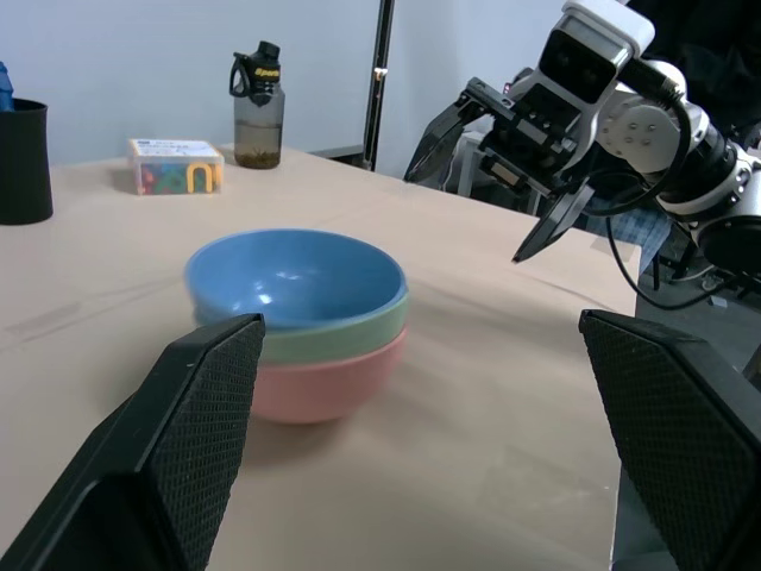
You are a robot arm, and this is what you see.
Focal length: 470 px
**would the small box be more than 5 cm across
Return a boolean.**
True

